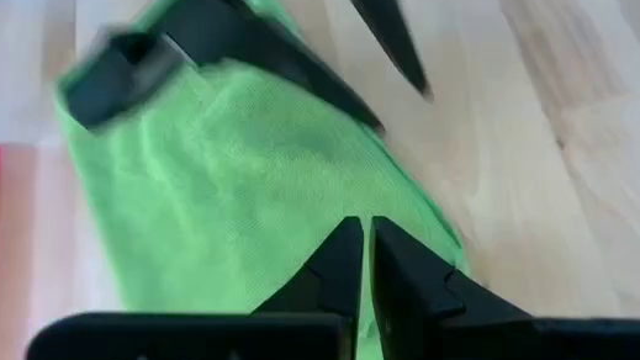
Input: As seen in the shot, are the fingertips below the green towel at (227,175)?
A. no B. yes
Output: B
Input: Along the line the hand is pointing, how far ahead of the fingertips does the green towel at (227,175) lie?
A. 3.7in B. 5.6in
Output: B
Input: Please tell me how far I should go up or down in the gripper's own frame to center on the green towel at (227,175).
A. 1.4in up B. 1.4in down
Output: B
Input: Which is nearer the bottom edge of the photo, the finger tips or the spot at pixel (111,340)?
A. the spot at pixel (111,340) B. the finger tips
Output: A
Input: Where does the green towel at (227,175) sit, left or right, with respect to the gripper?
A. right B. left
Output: B
